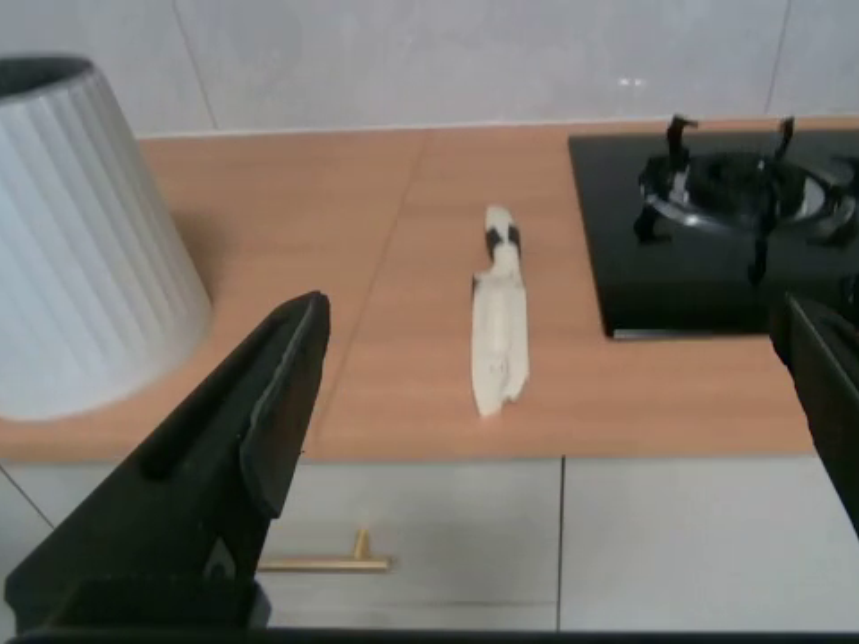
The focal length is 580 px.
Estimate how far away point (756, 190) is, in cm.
56.0
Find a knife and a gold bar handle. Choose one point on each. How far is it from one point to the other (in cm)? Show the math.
Knife: pixel (498, 285), depth: about 46.1 cm
Gold bar handle: pixel (362, 562), depth: about 47.1 cm
Offset across the image: about 25.0 cm
Depth offset = 47.1 - 46.1 = 1.0 cm
Straight-line distance = sqrt(offset across the image^2 + depth offset^2) = sqrt(25.0^2 + 1.0^2) = 25.0 cm
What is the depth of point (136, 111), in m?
0.838
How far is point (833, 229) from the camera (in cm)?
52.3
